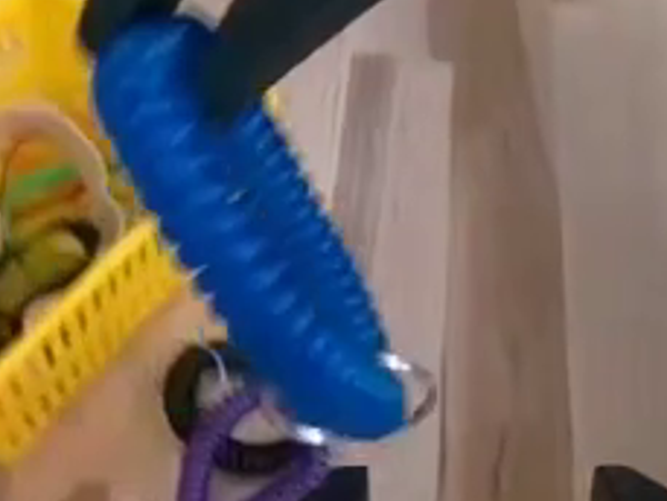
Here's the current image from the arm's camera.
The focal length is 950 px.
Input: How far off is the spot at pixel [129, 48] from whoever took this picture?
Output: Approx. 10.7 cm
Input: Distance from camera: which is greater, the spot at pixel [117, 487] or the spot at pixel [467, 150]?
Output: The spot at pixel [467, 150]
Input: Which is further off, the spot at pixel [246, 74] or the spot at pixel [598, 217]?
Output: The spot at pixel [598, 217]
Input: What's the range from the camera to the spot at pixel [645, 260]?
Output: Approx. 35.2 cm
